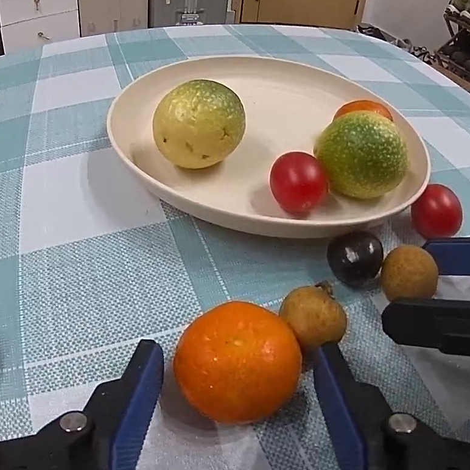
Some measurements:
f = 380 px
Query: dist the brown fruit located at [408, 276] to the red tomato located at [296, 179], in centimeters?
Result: 8.0 cm.
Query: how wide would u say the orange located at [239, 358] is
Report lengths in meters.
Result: 0.044 m.
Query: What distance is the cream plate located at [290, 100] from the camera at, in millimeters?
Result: 317 mm.
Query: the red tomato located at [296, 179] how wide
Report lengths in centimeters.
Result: 3.3 cm.
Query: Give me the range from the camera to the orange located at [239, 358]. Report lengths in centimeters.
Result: 11.7 cm.
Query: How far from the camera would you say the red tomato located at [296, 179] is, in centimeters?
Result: 20.5 cm.
